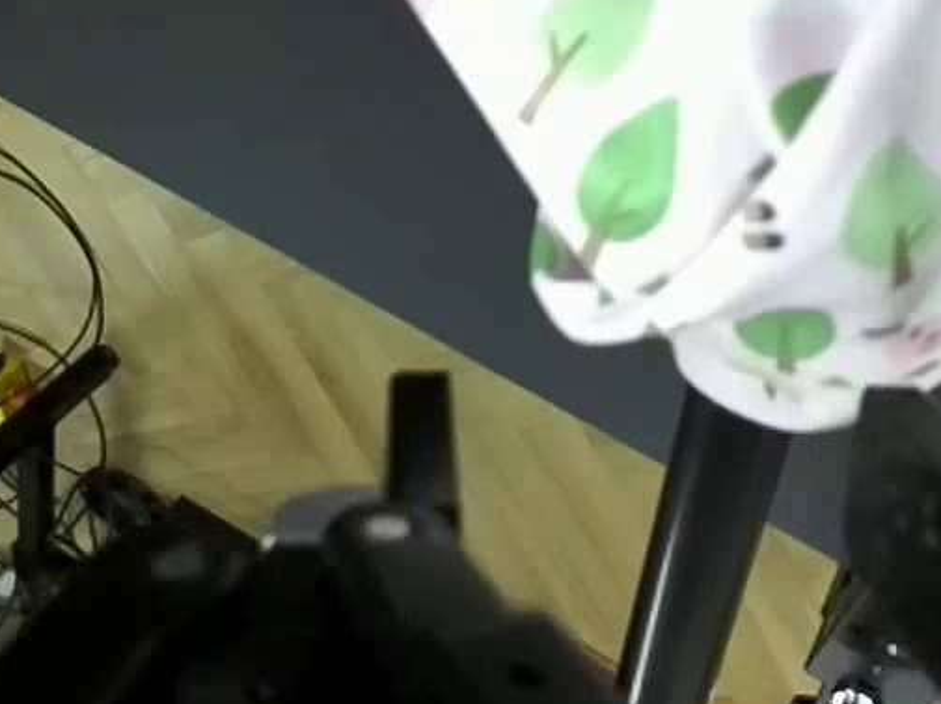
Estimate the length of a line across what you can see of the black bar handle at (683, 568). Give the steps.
Real size ~ 2.0 cm
Edge pixels: (645, 557), (745, 586)
Size in pixels = sqrt((745 - 645)**2 + (586 - 557)**2) = 104 px
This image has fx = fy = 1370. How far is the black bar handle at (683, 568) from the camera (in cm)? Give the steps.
Distance = focal length * real size / size in pixels = 1370 * 2.0 / 104 = 26.3 cm
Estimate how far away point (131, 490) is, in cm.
235.4
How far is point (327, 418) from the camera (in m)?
2.001
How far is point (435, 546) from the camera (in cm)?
12.3
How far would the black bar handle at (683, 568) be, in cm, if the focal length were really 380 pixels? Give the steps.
Distance = focal length * real size / size in pixels = 380 * 2.0 / 104 = 7.3 cm
